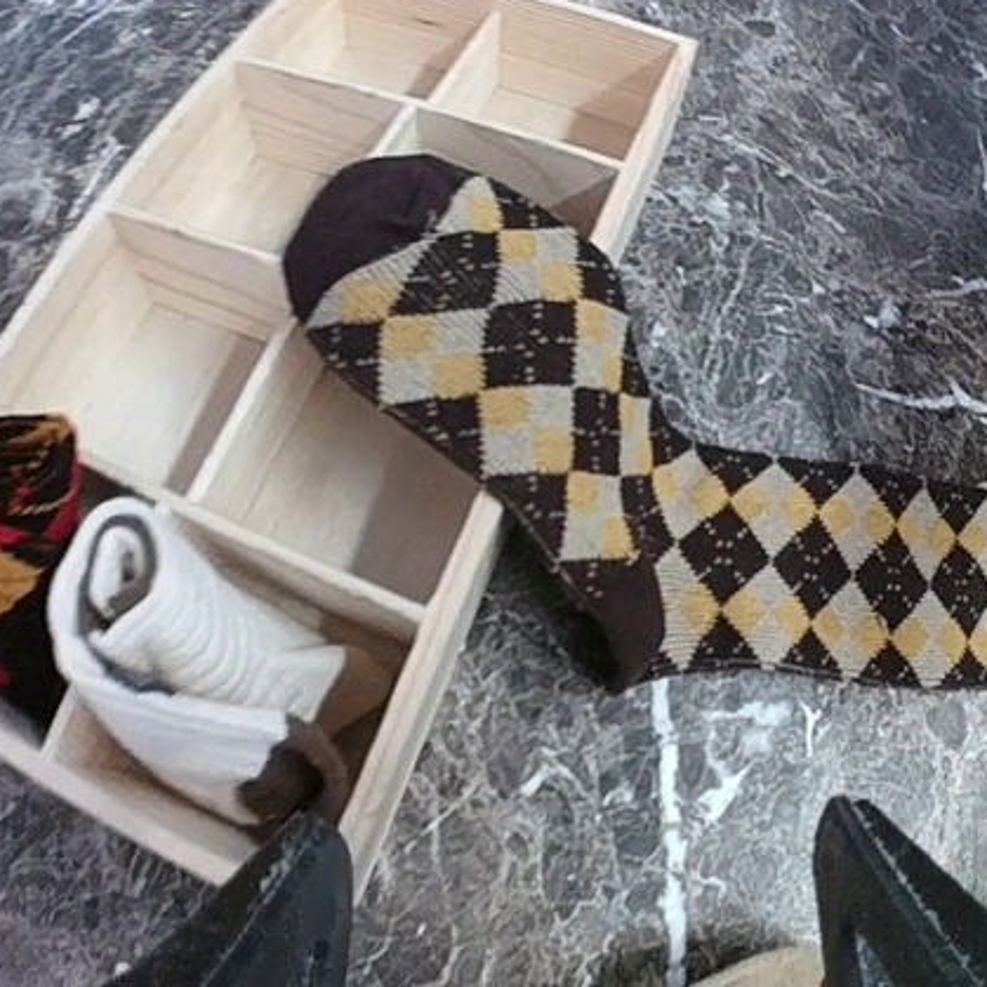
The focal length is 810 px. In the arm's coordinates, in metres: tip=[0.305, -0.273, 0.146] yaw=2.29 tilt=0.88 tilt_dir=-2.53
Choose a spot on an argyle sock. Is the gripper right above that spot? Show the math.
Argyle sock: pixel (469, 316)
Where the gripper would land: (525, 820)
Gap right in the picture ≈ -0.019 m
Gap up in the picture ≈ 0.121 m
Picture right, in the arm's axes = (cos(yaw), sin(yaw)) = (cos(2.29), sin(2.29)) = (-0.659, 0.752)
Picture up, in the arm's axes = (-sin(yaw), cos(yaw)) = (-0.752, -0.659)
Move = gap right · picture right + gap up · picture up = -0.019 · (-0.659, 0.752) + 0.121 · (-0.752, -0.659) = (-0.078, -0.094) m
New position = tip + move = (0.305, -0.273) + (-0.078, -0.094) = (0.227, -0.367) m
Length of the move = √((-0.078)² + (-0.094)²) = 0.122 m
Lined up (within 0.02 m)? 0.122 ≥ 0.02, so no
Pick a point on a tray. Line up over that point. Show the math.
Tray: pixel (154, 333)
Where the gripper would land: (525, 820)
Gap right in the picture ≈ -0.135 m
Gap up in the picture ≈ 0.154 m
Picture right, in the arm's axes = (cos(yaw), sin(yaw)) = (cos(2.29), sin(2.29)) = (-0.659, 0.752)
Picture up, in the arm's axes = (-sin(yaw), cos(yaw)) = (-0.752, -0.659)
Move = gap right · picture right + gap up · picture up = -0.135 · (-0.659, 0.752) + 0.154 · (-0.752, -0.659) = (-0.027, -0.203) m
New position = tip + move = (0.305, -0.273) + (-0.027, -0.203) = (0.278, -0.476) m
Length of the move = √((-0.027)² + (-0.203)²) = 0.205 m
Lined up to begin with (within 0.02 m)? 0.205 ≥ 0.02, so no
